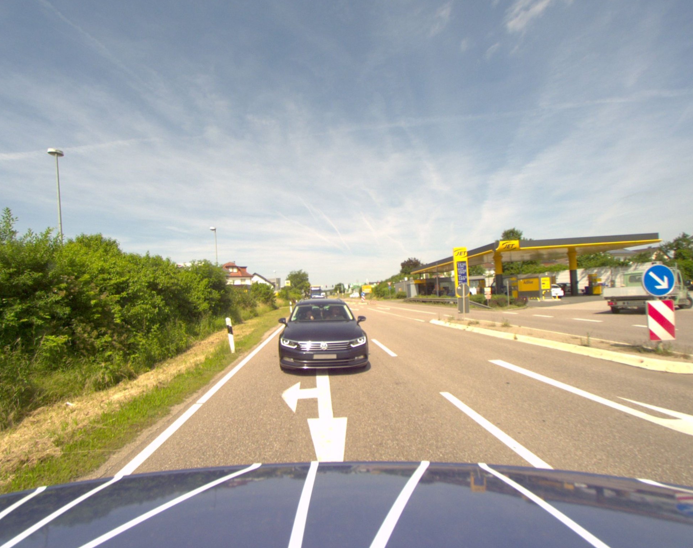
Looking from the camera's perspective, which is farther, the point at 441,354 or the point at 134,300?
the point at 134,300

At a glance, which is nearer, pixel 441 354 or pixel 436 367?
pixel 436 367

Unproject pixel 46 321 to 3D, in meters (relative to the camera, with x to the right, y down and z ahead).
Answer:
(-6.92, 1.10, 6.82)

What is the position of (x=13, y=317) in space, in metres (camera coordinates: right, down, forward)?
(-6.81, 0.89, 5.99)

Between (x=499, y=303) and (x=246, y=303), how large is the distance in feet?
66.5

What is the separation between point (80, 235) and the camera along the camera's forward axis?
39.0 feet

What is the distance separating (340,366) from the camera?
6.05 m

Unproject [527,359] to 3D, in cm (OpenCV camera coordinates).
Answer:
(411, 199, 782)

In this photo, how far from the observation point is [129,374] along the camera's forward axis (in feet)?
25.5

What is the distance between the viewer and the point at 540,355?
27.0 ft

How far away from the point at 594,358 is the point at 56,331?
488 inches

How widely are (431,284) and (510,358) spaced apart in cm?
6041

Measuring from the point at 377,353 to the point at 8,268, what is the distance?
29.4 ft

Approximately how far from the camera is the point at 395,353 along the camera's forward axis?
9138mm

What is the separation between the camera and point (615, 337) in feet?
37.2

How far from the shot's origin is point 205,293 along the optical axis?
16838mm

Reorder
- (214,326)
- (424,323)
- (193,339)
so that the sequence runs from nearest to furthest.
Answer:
(193,339) < (214,326) < (424,323)

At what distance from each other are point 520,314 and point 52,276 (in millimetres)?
23333

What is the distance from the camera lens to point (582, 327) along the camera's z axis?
13906 millimetres

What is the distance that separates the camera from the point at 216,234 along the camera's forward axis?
107ft

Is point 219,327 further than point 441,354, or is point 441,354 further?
point 219,327

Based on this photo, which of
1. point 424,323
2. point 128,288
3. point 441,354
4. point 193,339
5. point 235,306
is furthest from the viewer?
point 235,306

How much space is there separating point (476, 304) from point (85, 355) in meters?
26.2
